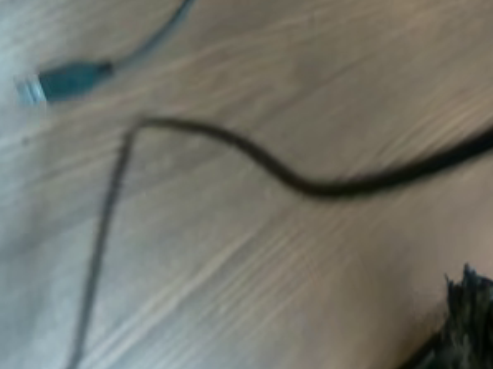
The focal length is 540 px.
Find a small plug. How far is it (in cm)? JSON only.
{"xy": [68, 81], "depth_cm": 41.9}
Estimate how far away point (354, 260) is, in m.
0.527
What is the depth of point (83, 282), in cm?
40.8
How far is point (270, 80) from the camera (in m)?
0.505
